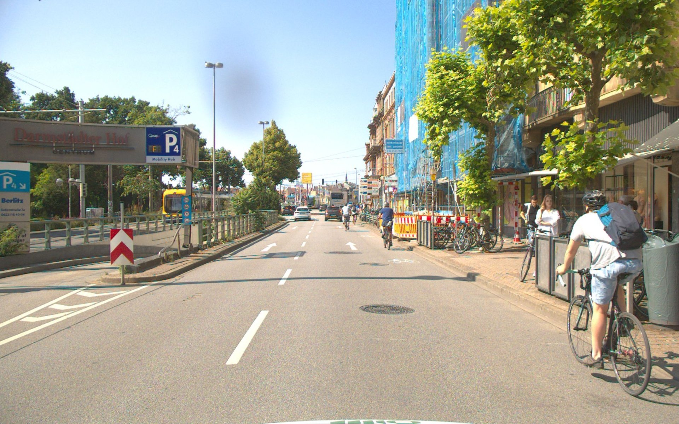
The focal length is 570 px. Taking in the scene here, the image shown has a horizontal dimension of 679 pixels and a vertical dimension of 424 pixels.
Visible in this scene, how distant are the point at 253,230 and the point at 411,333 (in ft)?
93.0

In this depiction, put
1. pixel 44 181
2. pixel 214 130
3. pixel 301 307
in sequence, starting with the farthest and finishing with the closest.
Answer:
pixel 44 181, pixel 214 130, pixel 301 307

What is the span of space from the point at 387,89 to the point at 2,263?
205 feet

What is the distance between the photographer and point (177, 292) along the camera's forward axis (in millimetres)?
11093

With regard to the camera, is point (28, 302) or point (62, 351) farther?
point (28, 302)

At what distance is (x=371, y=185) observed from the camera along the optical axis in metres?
63.1

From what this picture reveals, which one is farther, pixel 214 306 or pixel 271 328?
pixel 214 306

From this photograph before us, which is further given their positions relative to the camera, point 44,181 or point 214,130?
point 44,181

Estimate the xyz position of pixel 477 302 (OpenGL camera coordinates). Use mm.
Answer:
(2226, -1504, -9587)

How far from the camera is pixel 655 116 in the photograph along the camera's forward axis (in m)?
14.3

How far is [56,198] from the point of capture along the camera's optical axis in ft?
181

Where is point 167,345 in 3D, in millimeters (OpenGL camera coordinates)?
(-2008, -1472, -6453)

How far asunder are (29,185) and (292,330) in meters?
12.8

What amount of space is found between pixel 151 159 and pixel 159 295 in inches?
314

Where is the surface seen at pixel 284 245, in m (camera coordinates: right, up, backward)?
(-2.60, -1.48, -24.44)

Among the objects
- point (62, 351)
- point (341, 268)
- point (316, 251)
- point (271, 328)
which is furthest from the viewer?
point (316, 251)

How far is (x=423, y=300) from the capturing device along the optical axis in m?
9.65

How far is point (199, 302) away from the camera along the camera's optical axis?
31.3ft

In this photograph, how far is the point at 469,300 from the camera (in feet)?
32.0

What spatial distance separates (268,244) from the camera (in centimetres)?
2475

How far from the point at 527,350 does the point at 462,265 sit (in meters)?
8.49

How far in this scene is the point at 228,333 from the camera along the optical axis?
23.5 ft

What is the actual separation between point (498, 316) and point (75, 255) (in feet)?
53.5
